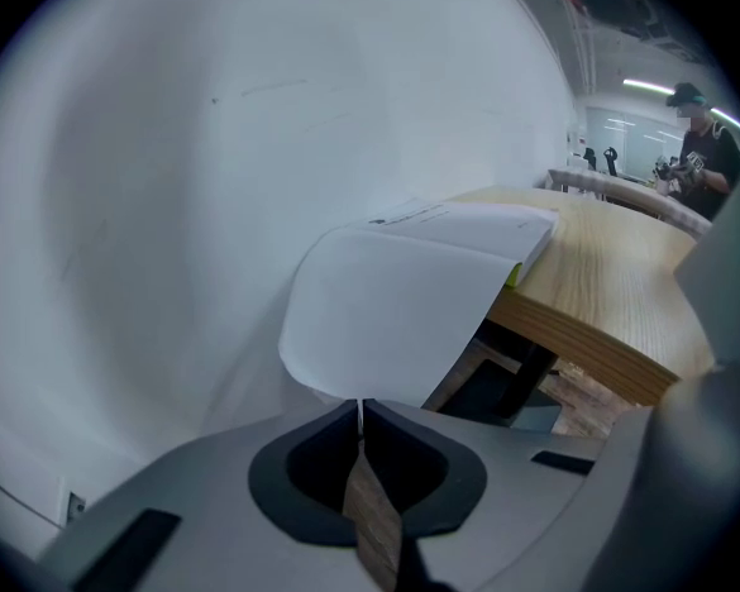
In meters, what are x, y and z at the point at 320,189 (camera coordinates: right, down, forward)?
(-0.074, -0.166, 0.270)

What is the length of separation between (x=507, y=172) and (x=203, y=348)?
106.3cm

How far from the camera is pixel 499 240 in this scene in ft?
0.508

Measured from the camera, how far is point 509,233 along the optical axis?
0.537 ft

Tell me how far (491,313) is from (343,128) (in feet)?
1.082

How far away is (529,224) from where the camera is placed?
174 millimetres

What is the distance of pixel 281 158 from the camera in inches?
8.65

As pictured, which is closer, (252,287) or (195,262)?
(195,262)

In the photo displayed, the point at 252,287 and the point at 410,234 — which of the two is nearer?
the point at 410,234

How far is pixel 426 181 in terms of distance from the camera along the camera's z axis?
0.389 m

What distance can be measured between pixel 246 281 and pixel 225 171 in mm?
156

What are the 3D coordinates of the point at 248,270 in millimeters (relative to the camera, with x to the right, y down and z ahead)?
(-177, -40, 250)

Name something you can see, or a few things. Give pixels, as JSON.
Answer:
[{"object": "cover", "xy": [385, 316]}]

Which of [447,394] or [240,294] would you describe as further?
[447,394]

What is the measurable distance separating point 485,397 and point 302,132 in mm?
1033

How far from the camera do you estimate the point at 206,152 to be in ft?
0.524

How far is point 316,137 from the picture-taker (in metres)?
0.234

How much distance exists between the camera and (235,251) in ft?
0.754
